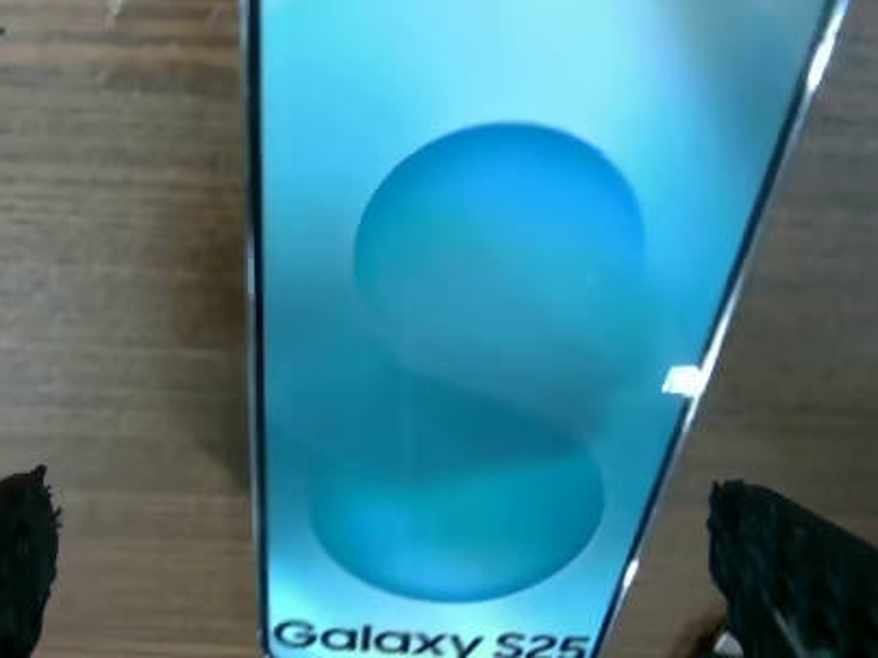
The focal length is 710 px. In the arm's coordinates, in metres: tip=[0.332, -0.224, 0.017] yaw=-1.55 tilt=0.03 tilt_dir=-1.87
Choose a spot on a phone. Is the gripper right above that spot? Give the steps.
Phone: at (537, 59)
Where the gripper would land: (388, 425)
Offset right in the image ≈ 0.018 m
Offset up in the image ≈ 0.058 m
Image right, in the arm's axes = (cos(yaw), sin(yaw)) = (cos(-1.55), sin(-1.55)) = (0.021, -1.000)
Image up, in the arm's axes = (-sin(yaw), cos(yaw)) = (1.000, 0.021)
Move = offset right × image right + offset up × image up = 0.018 × (0.021, -1.000) + 0.058 × (1.000, 0.021) = (0.058, -0.017) m
Target = tip + move = (0.332, -0.224) + (0.058, -0.017) = (0.390, -0.241) m
Length of the move = √(0.058² + (-0.017)²) = 0.060 m
Lined up (within 0.02 m)? 0.060 ≥ 0.02, so no
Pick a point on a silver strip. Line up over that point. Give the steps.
Silver strip: at (809, 83)
Where the gripper would land: (388, 425)
Offset right in the image ≈ 0.053 m
Offset up in the image ≈ 0.055 m
Image right, in the arm's axes = (cos(yaw), sin(yaw)) = (cos(-1.55), sin(-1.55)) = (0.021, -1.000)
Image up, in the arm's axes = (-sin(yaw), cos(yaw)) = (1.000, 0.021)
Move = offset right × image right + offset up × image up = 0.053 × (0.021, -1.000) + 0.055 × (1.000, 0.021) = (0.056, -0.052) m
Target = tip + move = (0.332, -0.224) + (0.056, -0.052) = (0.388, -0.276) m
Length of the move = √(0.056² + (-0.052)²) = 0.076 m
Lined up already (within 0.02 m)? 0.076 ≥ 0.02, so no
